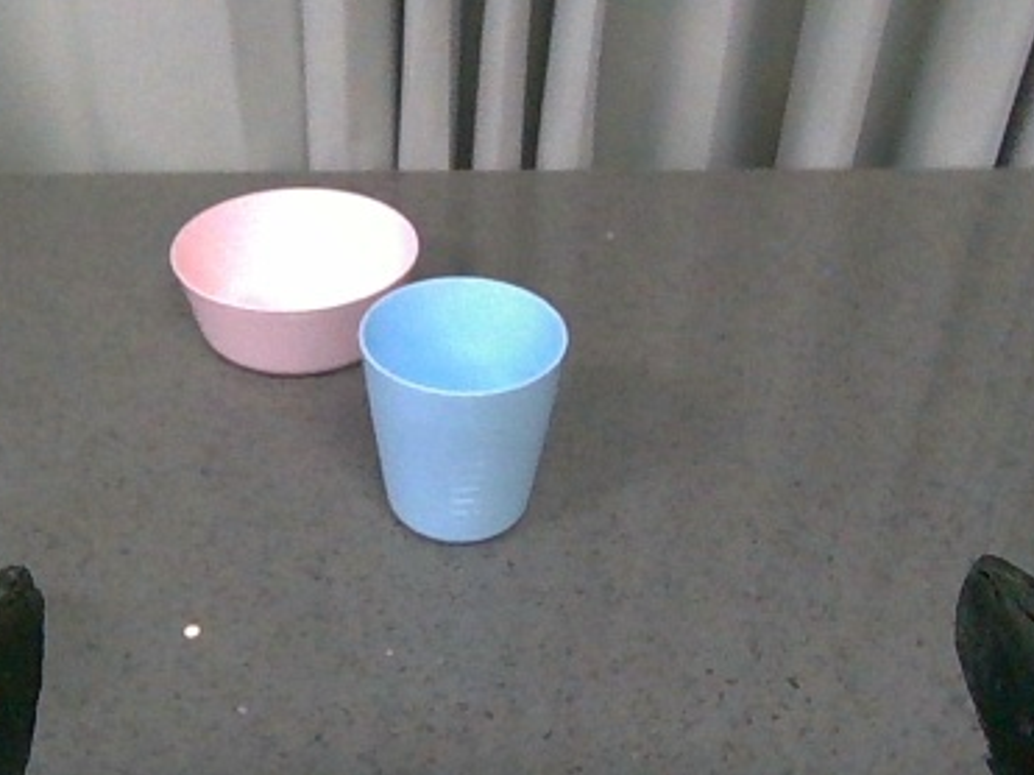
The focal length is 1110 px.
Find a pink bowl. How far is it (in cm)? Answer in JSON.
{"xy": [282, 269], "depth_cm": 60.8}
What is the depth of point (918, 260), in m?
0.635
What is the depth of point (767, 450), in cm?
48.6
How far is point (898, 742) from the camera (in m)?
0.356
